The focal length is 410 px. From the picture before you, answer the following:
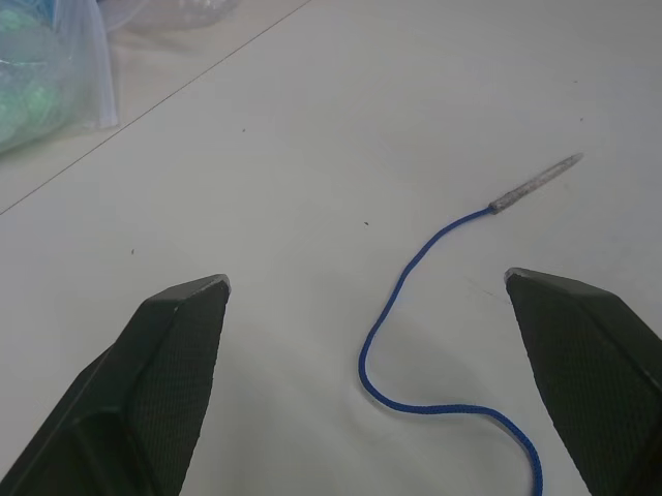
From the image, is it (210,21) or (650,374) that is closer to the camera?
(650,374)

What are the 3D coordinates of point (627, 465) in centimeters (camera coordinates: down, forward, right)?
(3.4, 6.2, 4.6)

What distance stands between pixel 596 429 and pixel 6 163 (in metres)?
0.358

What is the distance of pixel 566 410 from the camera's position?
77mm

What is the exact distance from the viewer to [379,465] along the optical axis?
137 mm

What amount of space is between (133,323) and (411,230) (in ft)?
0.478

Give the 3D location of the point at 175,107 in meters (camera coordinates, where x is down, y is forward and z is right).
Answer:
(-0.103, 0.301, -0.116)

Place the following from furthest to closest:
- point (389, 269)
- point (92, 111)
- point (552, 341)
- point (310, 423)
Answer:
point (92, 111)
point (389, 269)
point (310, 423)
point (552, 341)

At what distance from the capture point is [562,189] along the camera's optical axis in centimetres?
19.1

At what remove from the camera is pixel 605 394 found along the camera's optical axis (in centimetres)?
6.6

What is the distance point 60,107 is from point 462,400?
333 millimetres

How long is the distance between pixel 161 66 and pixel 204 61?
3.6cm

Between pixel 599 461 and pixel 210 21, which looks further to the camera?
pixel 210 21

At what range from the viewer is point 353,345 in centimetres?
16.5

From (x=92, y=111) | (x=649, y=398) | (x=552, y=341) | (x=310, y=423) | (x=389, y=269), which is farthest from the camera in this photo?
(x=92, y=111)

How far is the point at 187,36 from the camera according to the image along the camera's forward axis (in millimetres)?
342

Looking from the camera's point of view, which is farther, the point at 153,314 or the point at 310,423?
the point at 310,423

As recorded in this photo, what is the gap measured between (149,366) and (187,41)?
1.149 feet

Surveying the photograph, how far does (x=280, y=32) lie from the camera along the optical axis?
32.7 cm

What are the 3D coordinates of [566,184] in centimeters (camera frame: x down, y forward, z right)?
(-3.0, 19.2, 11.2)

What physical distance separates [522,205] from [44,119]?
12.70 inches

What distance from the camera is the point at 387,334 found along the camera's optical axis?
0.165m

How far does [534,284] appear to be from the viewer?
8.9 cm
